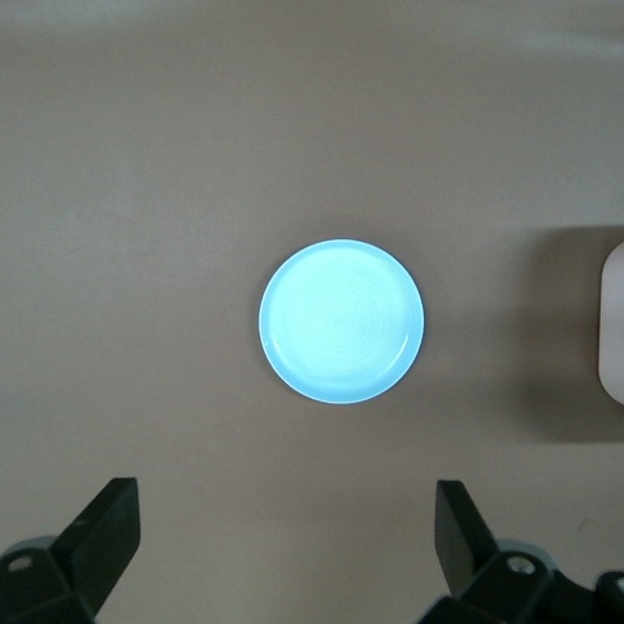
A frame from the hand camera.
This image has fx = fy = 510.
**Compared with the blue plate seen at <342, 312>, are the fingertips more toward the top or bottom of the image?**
The fingertips are nearer the bottom of the image than the blue plate seen at <342, 312>.

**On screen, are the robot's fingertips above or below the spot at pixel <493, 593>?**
In the image, the robot's fingertips are above the spot at pixel <493, 593>.

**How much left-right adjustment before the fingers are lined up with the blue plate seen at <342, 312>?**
Probably 1.5 in to the right.

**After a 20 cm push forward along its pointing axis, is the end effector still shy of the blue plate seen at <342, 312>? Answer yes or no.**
yes

